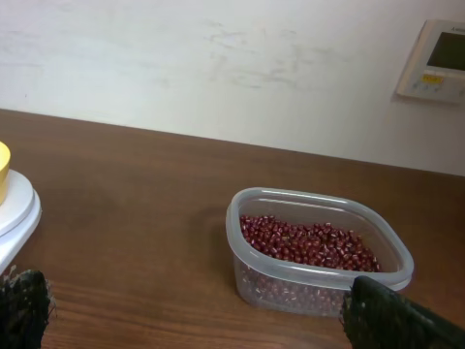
What's the actual width across the bowl at x=286, y=286?
(1) 153 mm
(2) 280 mm

1

Let me know the depth of the bowl at x=286, y=286.
(1) 262 mm
(2) 124 mm

1

